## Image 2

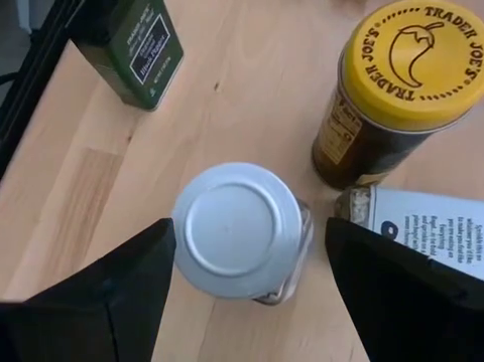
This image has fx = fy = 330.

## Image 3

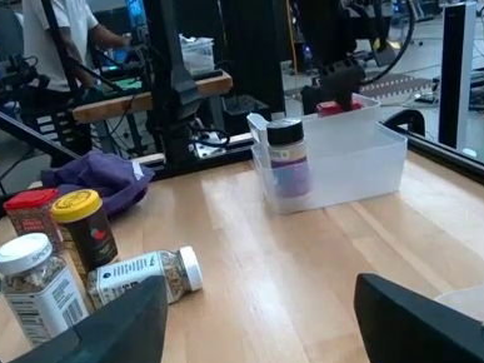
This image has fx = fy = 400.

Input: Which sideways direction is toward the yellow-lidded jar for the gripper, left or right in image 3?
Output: left
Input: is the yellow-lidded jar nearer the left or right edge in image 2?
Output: right
